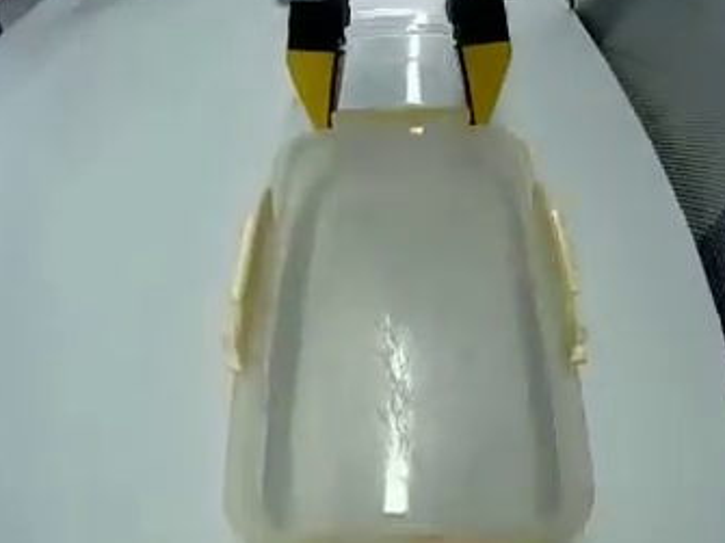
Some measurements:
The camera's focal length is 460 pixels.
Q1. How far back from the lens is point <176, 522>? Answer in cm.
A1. About 14.9 cm.

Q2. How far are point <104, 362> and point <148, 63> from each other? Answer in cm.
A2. 32.5 cm or so.

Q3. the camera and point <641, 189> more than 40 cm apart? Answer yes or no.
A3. no

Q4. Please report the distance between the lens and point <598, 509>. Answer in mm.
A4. Maybe 131 mm.

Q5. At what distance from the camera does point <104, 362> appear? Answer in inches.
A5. Estimated at 7.7 in.

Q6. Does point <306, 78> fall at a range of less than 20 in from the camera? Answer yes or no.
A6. yes

